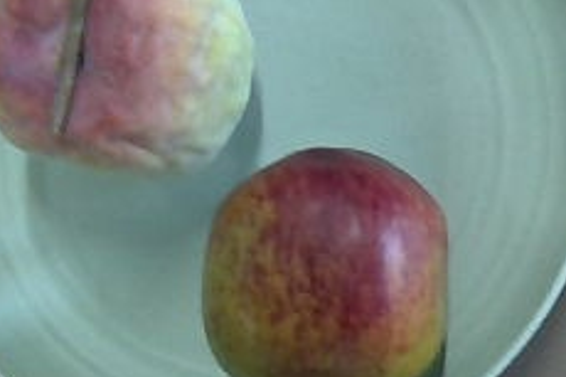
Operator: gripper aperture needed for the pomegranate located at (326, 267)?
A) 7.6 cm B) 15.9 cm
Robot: A
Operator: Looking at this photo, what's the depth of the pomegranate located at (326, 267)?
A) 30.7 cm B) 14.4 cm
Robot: A
